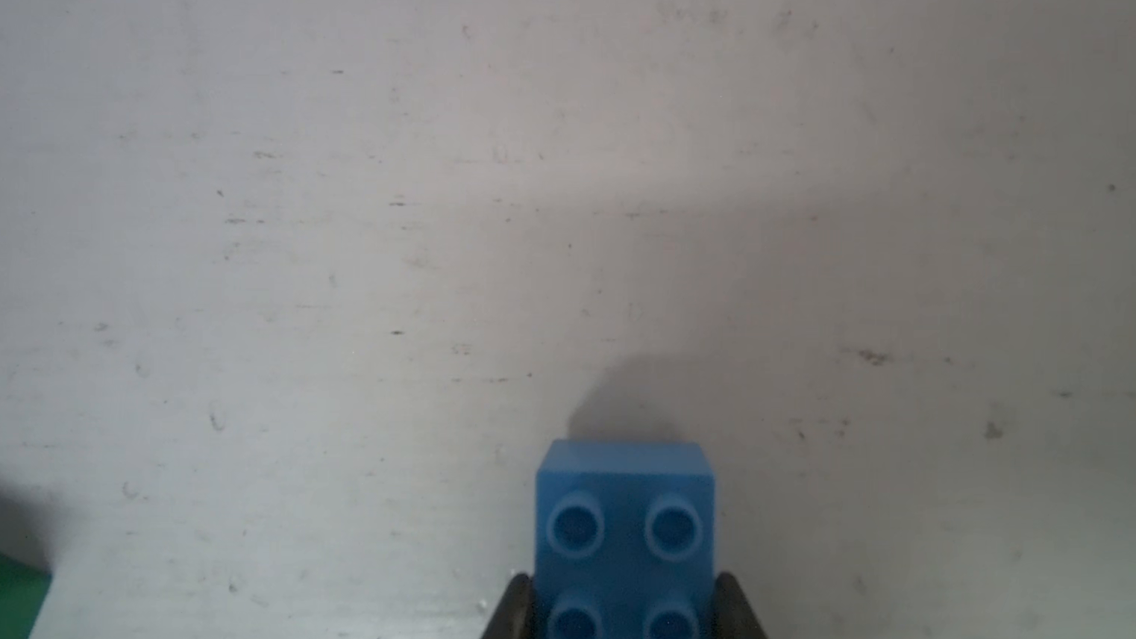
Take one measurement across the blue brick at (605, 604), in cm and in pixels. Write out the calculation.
Actual size ≈ 3.0 cm
Endpoints: (536, 603), (710, 607)
Size in the image = sqrt((710 - 536)^2 + (607 - 603)^2) = 174 px
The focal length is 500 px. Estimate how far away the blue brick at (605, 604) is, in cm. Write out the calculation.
Depth = focal length * actual size / size in the image = 500 * 3.0 / 174 = 8.6 cm
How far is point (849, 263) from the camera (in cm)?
11.0
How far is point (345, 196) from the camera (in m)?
0.113
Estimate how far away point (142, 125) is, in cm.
11.5
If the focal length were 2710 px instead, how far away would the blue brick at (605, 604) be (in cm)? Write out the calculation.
Depth = focal length * actual size / size in the image = 2710 * 3.0 / 174 = 46.7 cm
